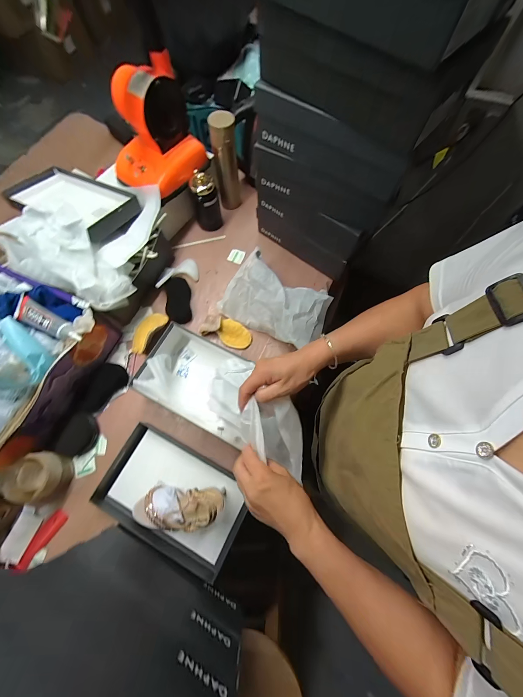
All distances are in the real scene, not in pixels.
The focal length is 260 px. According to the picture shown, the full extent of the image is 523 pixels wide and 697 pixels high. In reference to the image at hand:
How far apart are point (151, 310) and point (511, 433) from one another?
73.6 cm

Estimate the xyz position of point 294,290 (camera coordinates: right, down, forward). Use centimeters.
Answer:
(8.1, -14.3, 65.1)

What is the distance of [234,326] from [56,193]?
0.58 meters

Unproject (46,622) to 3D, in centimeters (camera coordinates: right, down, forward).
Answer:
(-23.0, 29.2, 27.9)

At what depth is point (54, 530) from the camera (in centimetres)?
55.4

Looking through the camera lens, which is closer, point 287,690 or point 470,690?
point 470,690

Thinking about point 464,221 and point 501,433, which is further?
point 464,221

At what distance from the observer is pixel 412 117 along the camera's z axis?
0.35 m

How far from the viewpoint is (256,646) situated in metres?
0.56

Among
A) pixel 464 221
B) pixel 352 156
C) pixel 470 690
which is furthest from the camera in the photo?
pixel 464 221

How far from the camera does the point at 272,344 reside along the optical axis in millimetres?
689

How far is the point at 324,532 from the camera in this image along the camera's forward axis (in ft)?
1.05

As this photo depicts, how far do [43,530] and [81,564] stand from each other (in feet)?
0.87

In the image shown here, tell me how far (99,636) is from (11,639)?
0.09 meters

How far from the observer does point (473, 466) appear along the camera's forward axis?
0.19 m

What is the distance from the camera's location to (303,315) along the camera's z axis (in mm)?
612

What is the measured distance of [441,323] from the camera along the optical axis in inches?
9.89

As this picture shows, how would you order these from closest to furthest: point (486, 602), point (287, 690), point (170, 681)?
point (486, 602), point (170, 681), point (287, 690)

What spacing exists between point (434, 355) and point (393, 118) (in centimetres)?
33.9

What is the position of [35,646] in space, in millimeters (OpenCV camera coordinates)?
(-220, 290, 255)

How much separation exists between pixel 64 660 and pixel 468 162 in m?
1.02

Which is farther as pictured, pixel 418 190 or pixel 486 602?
pixel 418 190

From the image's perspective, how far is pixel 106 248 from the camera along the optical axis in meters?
0.62
